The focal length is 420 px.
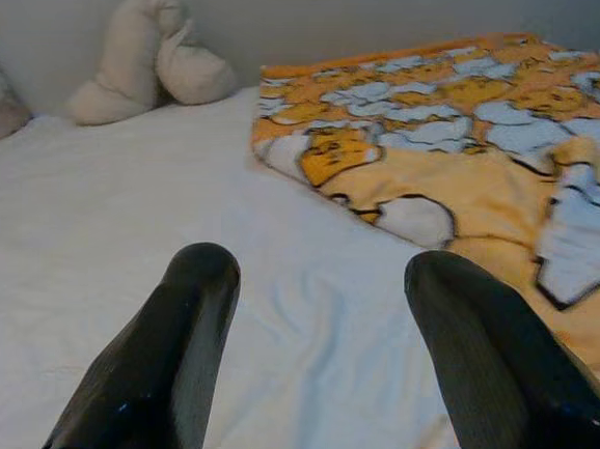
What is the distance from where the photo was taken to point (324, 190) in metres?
0.529

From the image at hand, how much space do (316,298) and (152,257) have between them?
0.216 m

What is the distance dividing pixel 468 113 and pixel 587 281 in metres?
0.487

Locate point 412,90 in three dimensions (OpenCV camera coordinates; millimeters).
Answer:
(234, -279, 879)

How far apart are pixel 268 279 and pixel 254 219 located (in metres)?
0.131

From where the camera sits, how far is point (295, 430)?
0.879 ft

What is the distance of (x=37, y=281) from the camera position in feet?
1.541

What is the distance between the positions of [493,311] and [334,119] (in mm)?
741

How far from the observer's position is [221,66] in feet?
3.623

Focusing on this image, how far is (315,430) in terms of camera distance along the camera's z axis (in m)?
0.266

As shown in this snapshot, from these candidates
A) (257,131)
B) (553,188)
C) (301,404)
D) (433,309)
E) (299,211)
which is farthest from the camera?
(257,131)

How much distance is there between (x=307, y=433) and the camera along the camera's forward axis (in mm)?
265

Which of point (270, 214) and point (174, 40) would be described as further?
point (174, 40)

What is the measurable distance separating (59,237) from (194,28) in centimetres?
78.9

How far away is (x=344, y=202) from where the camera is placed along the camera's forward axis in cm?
49.9

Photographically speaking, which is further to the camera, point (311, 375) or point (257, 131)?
point (257, 131)

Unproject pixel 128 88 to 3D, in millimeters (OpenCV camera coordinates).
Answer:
(-458, -362, 1103)

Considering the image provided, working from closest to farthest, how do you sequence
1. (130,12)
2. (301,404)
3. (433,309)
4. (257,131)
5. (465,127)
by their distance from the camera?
(433,309), (301,404), (465,127), (257,131), (130,12)

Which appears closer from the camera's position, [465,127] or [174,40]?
[465,127]

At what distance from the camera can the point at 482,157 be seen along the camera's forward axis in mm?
502

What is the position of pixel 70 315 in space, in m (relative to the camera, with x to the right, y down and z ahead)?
(-0.227, 0.090, 0.404)

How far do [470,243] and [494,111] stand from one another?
0.422 metres

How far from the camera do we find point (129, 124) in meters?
1.044
